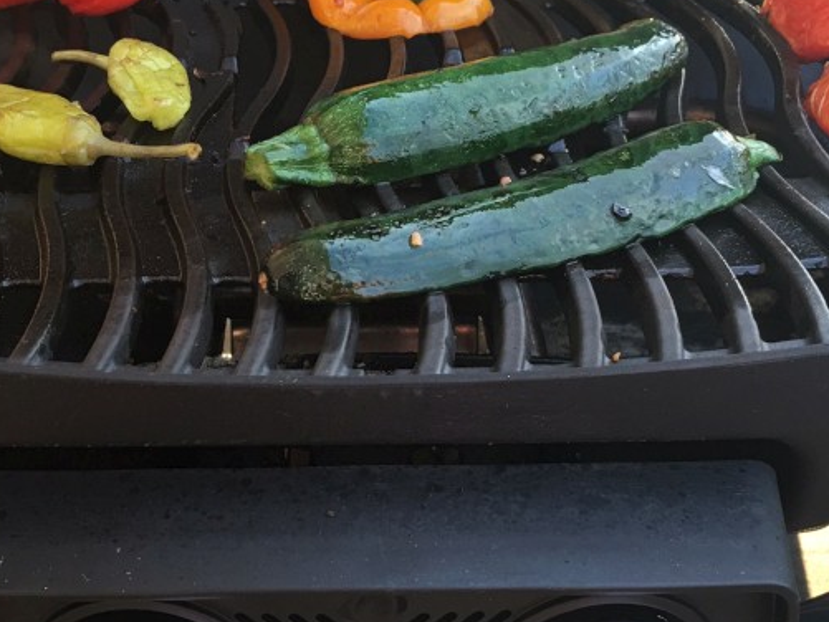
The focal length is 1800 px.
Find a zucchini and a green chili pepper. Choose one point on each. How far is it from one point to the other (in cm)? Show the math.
Zucchini: pixel (527, 220), depth ≈ 59.6 cm
Green chili pepper: pixel (33, 128), depth ≈ 63.8 cm
Difference in the image plane ≈ 17.3 cm
Depth difference = 63.8 − 59.6 = 4.2 cm
Total distance = √(difference in the image plane² + depth difference²) = √(17.3² + 4.2²) = 17.8 cm
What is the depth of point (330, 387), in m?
0.532
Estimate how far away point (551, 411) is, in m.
0.541
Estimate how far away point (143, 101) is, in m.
0.660
